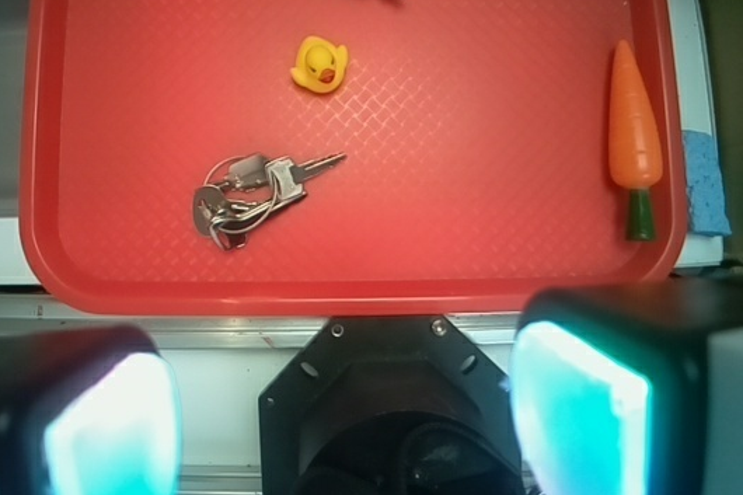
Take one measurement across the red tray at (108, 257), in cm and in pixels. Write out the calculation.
Physical size: about 40.5 cm
Edge pixels: (25, 83), (675, 83)
Size in the image = 675 - 25 = 650 px
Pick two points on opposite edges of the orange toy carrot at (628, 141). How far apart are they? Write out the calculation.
Physical size: about 2.9 cm
Edge pixels: (607, 141), (659, 141)
Size in the image = 659 - 607 = 52 px
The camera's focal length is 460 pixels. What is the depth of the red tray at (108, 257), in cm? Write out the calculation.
Distance from the camera = focal length * physical size / size in the image = 460 * 40.5 / 650 = 28.7 cm
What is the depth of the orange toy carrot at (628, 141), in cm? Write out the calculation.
Distance from the camera = focal length * physical size / size in the image = 460 * 2.9 / 52 = 25.7 cm
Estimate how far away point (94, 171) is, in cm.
28.3
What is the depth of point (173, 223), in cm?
28.2
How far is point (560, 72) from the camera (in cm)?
29.5
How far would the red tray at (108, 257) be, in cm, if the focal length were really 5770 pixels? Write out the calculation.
Distance from the camera = focal length * physical size / size in the image = 5770 * 40.5 / 650 = 359.5 cm
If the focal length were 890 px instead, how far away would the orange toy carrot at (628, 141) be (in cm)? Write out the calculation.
Distance from the camera = focal length * physical size / size in the image = 890 * 2.9 / 52 = 49.6 cm
